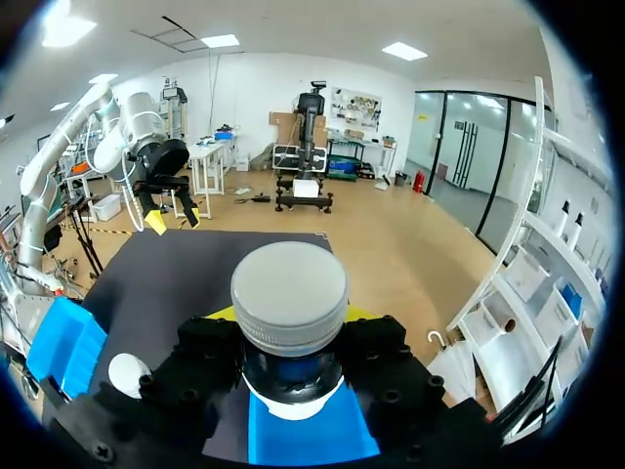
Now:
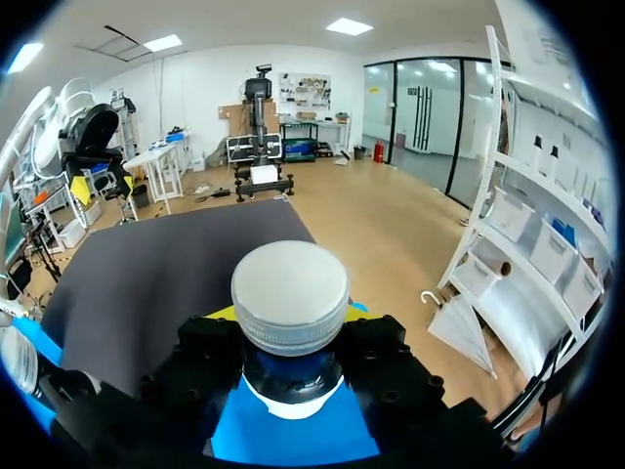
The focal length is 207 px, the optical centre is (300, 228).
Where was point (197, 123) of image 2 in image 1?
[247, 124]
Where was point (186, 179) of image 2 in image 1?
[228, 177]
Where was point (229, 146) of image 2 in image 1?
[275, 152]
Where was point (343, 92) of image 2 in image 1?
[392, 115]
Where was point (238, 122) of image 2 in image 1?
[287, 132]
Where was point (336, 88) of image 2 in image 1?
[386, 110]
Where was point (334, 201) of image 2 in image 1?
[368, 226]
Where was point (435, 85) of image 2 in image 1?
[481, 121]
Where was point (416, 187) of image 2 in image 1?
[449, 223]
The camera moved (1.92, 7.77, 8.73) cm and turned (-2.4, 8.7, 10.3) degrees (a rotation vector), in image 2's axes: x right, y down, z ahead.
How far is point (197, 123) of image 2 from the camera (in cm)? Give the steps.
Same point in image 1: (247, 124)
Lens distortion: too large to triangulate
Estimated depth ≈ 316.3 cm
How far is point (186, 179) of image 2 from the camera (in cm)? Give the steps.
Same point in image 1: (228, 177)
Lens distortion: too large to triangulate
Estimated depth ≈ 300.7 cm
